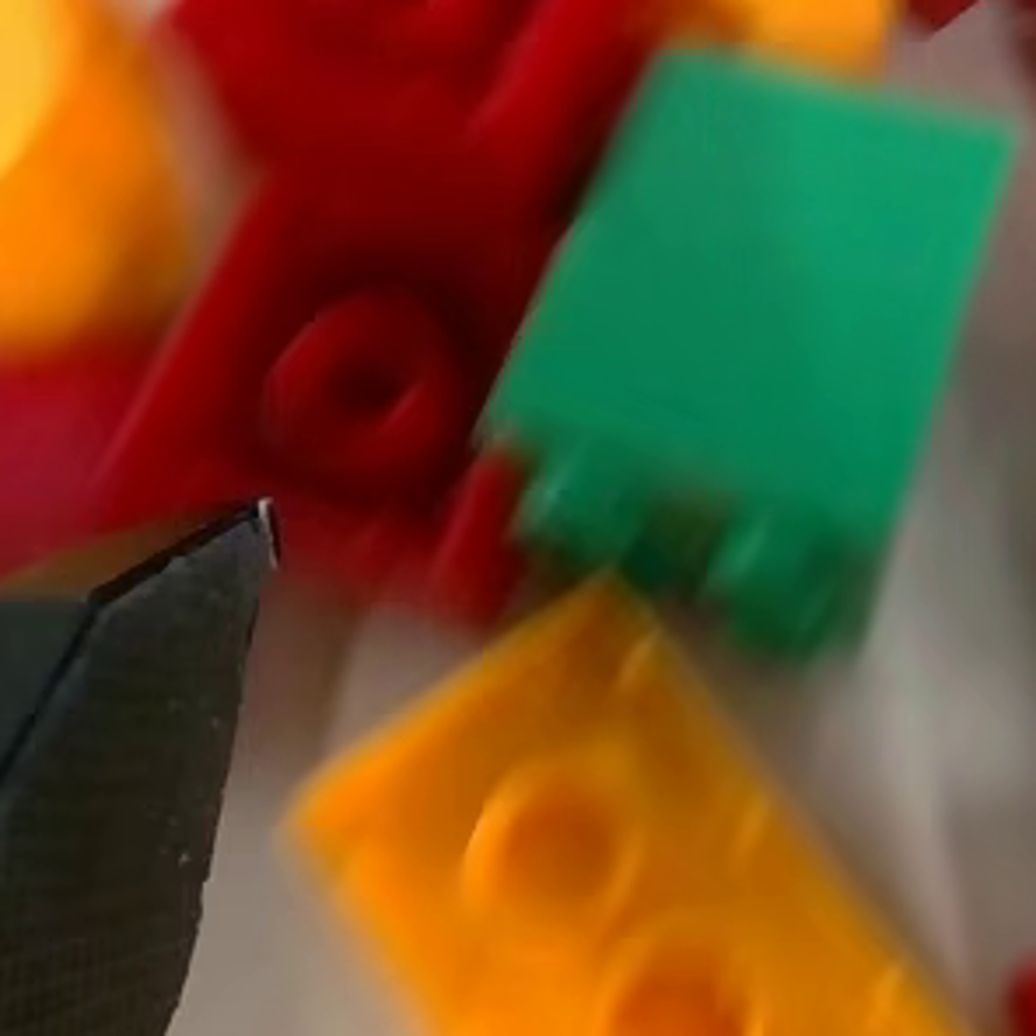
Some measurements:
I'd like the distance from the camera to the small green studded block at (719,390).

10.3cm

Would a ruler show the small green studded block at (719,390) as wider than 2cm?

yes

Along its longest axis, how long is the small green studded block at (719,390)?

4.5cm

